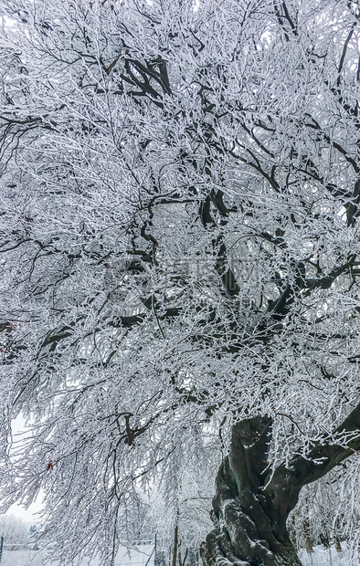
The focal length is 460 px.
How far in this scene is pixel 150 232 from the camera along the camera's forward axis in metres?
5.27

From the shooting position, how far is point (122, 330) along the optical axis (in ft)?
20.3

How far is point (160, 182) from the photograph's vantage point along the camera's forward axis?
4.10 metres

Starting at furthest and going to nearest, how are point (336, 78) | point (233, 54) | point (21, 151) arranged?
point (21, 151) → point (336, 78) → point (233, 54)

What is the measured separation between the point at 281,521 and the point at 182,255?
352cm

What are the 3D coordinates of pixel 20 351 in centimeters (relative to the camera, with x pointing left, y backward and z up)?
(189, -546, -81)

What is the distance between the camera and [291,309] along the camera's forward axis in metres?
5.27

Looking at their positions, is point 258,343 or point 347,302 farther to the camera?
point 258,343

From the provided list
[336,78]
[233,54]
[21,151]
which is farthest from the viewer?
[21,151]

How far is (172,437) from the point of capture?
6312 mm

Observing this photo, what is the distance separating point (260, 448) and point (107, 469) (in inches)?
83.3

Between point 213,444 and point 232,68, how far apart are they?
6202 millimetres

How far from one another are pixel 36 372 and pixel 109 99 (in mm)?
3759

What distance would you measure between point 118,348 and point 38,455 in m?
1.52

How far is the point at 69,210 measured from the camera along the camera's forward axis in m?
4.67

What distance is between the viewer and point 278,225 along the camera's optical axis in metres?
5.01

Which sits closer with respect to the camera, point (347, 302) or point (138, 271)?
point (347, 302)

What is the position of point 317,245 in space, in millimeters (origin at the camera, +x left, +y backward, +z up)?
(-1199, -4027, 331)

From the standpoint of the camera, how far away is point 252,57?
3.99m

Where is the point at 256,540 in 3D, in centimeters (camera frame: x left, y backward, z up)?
(-87, -527, -295)

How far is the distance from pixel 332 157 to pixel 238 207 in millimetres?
1394

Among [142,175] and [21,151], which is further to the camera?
[21,151]

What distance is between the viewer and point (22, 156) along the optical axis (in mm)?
5418
